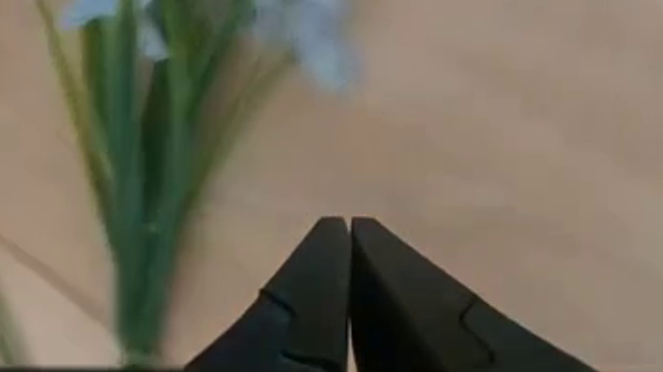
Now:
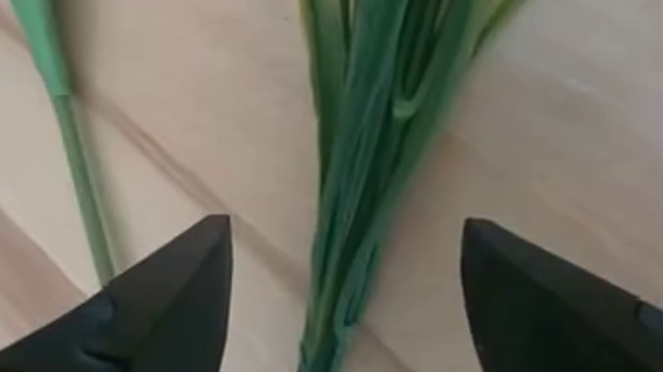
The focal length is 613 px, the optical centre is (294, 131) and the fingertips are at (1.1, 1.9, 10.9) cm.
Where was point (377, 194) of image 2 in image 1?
[146, 275]
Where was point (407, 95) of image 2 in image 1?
[151, 219]
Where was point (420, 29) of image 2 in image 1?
[154, 181]
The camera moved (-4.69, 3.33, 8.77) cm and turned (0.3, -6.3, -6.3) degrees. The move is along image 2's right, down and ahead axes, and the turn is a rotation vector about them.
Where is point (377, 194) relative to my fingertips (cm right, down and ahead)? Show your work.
Match in image 1: (146, 275)
Lens distortion: small
Without the rotation = (146, 275) rotated by (-0.3, 6.3, 6.3) degrees = (201, 262)
Shift in x = 201 - 377 = -176 px
Pixels from centre = 201 - 294 = -93 px
Depth = (focal length * move right - pixels from centre * move ahead) / shift = (613 * (-4.69) - (-93) * 8.77) / (-176) = (-2874.97 - (-815.61)) / (-176) = -2059.36 / (-176) = 11.7 cm
Right of the camera = (x - centre x) * depth / focal length = (377 - 294) * 11.7 / 613 = 1.6 cm
Down from the camera = (y - centre y) * depth / focal length = (194 - 131) * 11.7 / 613 = 1.2 cm
From the fingertips = (right, down, depth) - fingertips = (1.6, 1.2, 11.7) - (1.1, 1.9, 10.9) = (0.5, -0.7, 0.8) cm
Is that point where the fingertips would close? maybe
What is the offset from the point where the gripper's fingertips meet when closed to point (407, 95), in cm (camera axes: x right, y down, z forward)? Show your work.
Match in image 1: (151, 219)
Lens distortion: small
Without the rotation = (151, 219) rotated by (-0.3, 6.3, 6.3) degrees = (212, 208)
Shift in x = 212 - 407 = -195 px
Pixels from centre = 212 - 294 = -82 px
Depth = (focal length * move right - pixels from centre * move ahead) / shift = (613 * (-4.69) - (-82) * 8.77) / (-195) = (-2874.97 - (-719.14)) / (-195) = -2155.83 / (-195) = 11.1 cm
Right of the camera = (x - centre x) * depth / focal length = (407 - 294) * 11.1 / 613 = 2.0 cm
Down from the camera = (y - centre y) * depth / focal length = (95 - 131) * 11.1 / 613 = -0.7 cm
From the fingertips = (right, down, depth) - fingertips = (2.0, -0.7, 11.1) - (1.1, 1.9, 10.9) = (0.9, -2.6, 0.2) cm
Is that point where the fingertips would close? no
